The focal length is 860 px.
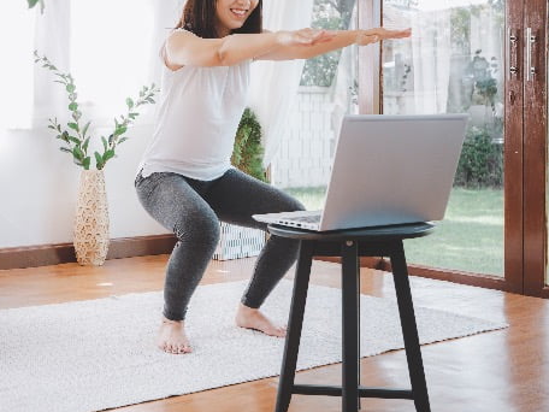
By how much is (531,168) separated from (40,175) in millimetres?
2366

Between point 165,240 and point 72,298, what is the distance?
1392mm

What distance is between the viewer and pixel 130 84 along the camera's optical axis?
4.60 metres

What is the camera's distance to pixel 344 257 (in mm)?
1787

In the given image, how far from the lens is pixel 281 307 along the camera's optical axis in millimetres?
3254

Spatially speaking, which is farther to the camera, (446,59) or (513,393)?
(446,59)

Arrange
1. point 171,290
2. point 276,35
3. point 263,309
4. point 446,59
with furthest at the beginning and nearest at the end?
point 446,59 → point 263,309 → point 171,290 → point 276,35

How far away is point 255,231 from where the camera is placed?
4.63 m

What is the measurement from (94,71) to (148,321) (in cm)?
187

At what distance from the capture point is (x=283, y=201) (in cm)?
268

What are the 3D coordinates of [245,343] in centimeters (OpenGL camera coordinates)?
(-9, -43, -272)

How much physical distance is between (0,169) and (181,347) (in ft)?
6.65

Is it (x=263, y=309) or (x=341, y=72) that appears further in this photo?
(x=341, y=72)

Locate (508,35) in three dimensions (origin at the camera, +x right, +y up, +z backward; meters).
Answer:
(0.98, 0.72, -3.72)

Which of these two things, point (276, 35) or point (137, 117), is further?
point (137, 117)

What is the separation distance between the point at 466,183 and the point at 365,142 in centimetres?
243

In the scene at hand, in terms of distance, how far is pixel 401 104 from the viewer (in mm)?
4258

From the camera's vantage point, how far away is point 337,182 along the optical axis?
170 centimetres

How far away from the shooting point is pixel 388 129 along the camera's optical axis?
1733 millimetres

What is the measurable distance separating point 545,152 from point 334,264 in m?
1.27

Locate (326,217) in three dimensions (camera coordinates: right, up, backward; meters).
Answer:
(0.10, -0.02, -1.73)

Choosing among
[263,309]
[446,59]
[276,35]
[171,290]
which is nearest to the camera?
[276,35]

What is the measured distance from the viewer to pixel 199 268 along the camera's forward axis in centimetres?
262
